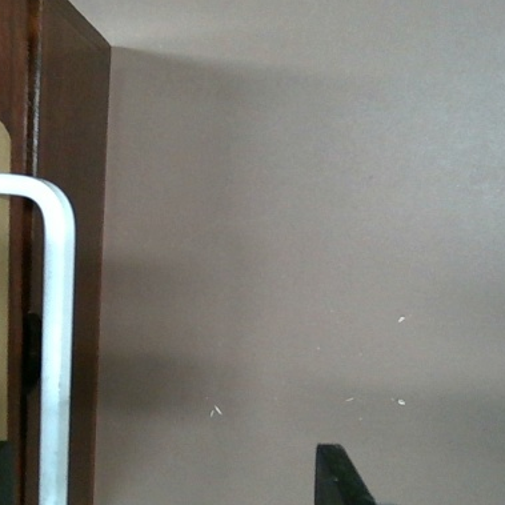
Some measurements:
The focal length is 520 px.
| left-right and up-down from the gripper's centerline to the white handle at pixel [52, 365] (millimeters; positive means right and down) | -44, -26 |
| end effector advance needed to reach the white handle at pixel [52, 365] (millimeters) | 33 |
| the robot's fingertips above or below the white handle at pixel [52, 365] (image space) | below |
